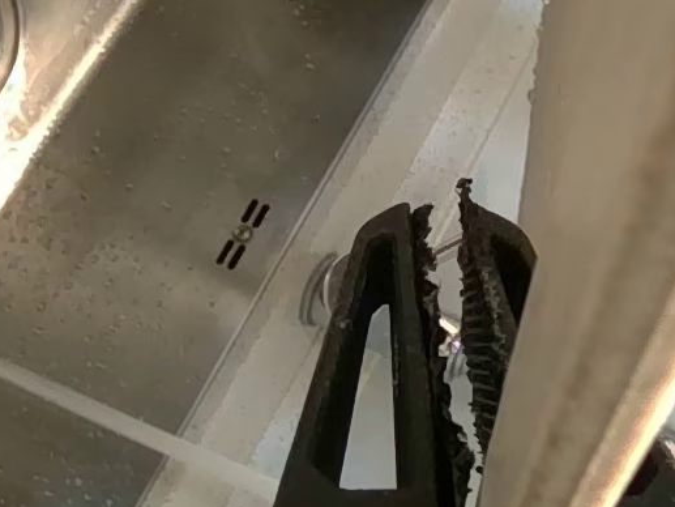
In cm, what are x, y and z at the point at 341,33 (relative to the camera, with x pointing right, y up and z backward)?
(0.3, 15.5, -59.4)

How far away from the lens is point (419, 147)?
644mm

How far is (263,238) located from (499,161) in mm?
210

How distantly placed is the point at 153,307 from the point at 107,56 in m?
0.192

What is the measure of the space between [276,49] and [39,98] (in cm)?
16.4

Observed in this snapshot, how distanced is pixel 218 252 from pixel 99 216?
0.087 meters

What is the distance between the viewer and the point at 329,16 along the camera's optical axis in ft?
1.968

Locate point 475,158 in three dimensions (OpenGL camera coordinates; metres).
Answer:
(0.107, 0.073, -0.648)

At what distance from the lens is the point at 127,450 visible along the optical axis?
1.678 ft

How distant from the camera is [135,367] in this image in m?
0.529

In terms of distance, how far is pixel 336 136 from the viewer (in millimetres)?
568

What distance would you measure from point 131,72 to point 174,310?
0.589 feet

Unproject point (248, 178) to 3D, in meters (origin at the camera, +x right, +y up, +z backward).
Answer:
(-0.059, 0.050, -0.564)

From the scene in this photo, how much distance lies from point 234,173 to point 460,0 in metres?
0.207

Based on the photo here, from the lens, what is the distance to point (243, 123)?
578 millimetres

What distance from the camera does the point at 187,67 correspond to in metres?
0.597

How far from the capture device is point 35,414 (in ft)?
1.720

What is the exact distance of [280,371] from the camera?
0.519 metres
